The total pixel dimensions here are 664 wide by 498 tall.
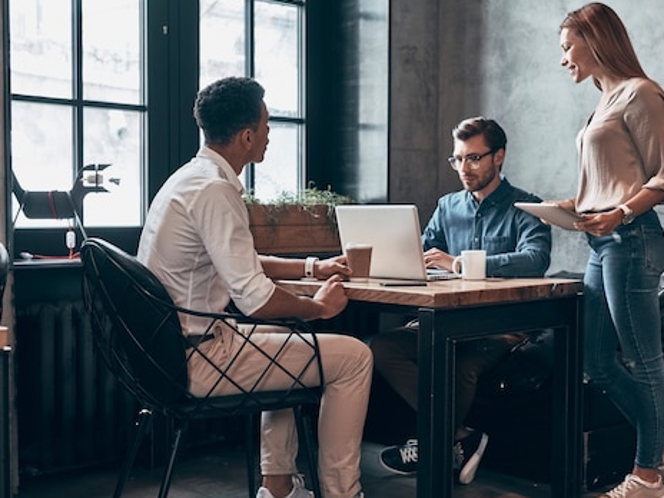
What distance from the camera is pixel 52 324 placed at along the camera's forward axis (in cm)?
355

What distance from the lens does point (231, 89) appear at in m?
2.82

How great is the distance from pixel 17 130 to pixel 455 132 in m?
1.60

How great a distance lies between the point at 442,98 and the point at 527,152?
56 centimetres

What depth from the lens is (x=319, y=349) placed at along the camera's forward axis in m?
2.77

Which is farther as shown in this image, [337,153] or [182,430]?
[337,153]

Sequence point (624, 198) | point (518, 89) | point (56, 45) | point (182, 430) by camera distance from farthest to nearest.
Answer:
point (518, 89)
point (56, 45)
point (624, 198)
point (182, 430)

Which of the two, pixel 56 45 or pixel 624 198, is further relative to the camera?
pixel 56 45

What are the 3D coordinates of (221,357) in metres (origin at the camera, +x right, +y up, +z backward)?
(-0.30, -0.29, -2.70)

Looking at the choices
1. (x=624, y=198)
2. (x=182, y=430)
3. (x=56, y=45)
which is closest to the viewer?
(x=182, y=430)

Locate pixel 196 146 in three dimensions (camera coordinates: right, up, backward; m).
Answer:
(-0.56, 0.43, -4.17)

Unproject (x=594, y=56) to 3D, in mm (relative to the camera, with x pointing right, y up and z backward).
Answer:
(849, 622, -3225)

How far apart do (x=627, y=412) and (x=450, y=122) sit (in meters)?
1.87

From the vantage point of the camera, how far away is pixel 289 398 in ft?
9.02

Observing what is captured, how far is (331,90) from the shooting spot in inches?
189

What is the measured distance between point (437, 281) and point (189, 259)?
0.81 meters

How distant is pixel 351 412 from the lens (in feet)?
9.36

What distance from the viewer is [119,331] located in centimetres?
263

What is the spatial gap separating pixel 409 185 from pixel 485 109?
1.61ft

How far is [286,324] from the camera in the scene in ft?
8.98

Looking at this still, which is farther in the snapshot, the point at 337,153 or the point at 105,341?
the point at 337,153

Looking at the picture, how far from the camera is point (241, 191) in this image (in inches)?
111

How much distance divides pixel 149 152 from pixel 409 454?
5.16 feet
